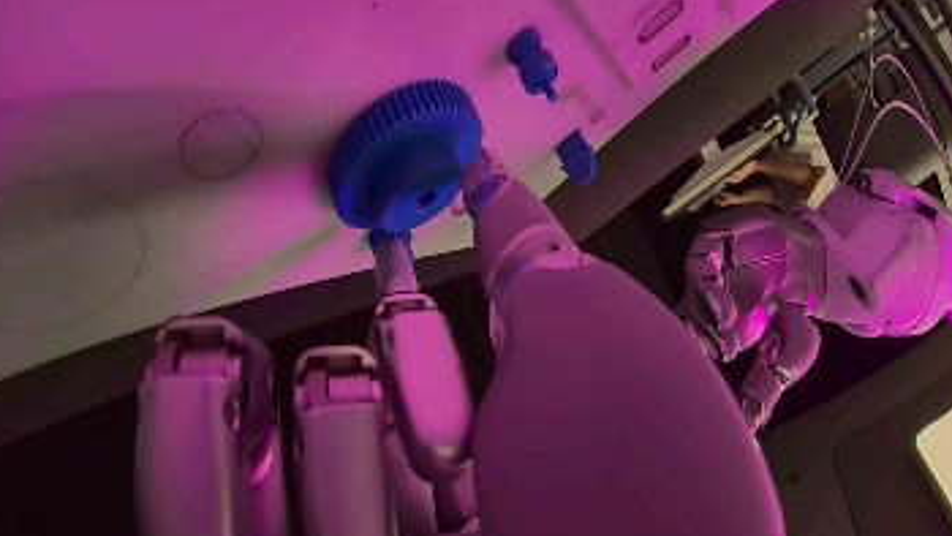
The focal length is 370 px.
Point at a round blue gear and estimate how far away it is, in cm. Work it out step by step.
Location: (395, 164)
Edges: (345, 219), (468, 96)
Size in the image = √((468 − 345)² + (219 − 96)²) = 174 px
Real size ≈ 5.7 cm
Distance = focal length × real size / size in the image = 370 × 5.7 / 174 = 12.1 cm
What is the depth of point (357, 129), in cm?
10.8
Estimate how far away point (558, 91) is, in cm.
16.4
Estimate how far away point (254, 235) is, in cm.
12.3
